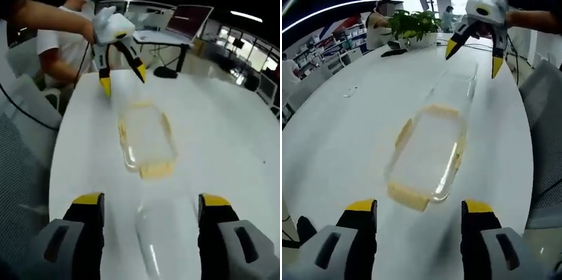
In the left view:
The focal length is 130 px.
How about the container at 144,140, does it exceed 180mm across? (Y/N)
N.
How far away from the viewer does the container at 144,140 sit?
Estimated at 266mm.
